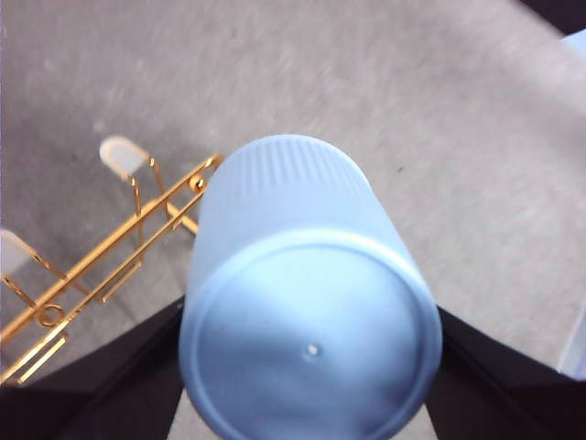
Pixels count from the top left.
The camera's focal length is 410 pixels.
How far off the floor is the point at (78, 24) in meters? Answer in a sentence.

It's 0.00 metres up.

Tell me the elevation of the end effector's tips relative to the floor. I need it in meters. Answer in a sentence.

I'd estimate 0.26 metres.

